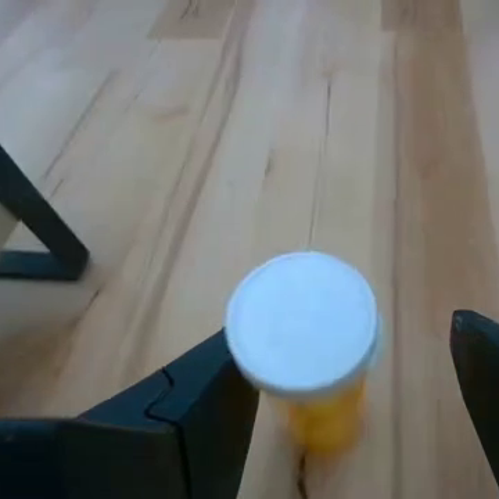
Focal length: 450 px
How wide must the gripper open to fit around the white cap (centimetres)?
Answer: 2.6 cm
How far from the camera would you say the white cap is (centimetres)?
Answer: 7.6 cm
